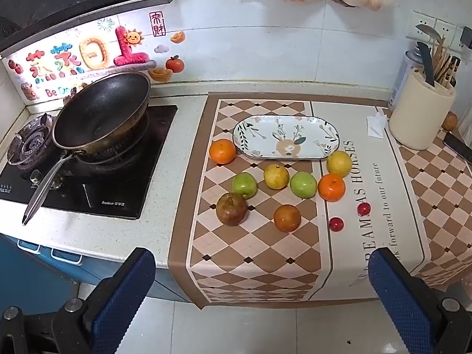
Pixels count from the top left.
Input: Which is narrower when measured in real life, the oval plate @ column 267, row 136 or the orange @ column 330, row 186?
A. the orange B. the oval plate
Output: A
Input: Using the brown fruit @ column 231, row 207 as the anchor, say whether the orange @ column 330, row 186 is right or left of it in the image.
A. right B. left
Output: A
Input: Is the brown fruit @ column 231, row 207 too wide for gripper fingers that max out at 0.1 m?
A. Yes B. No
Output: B
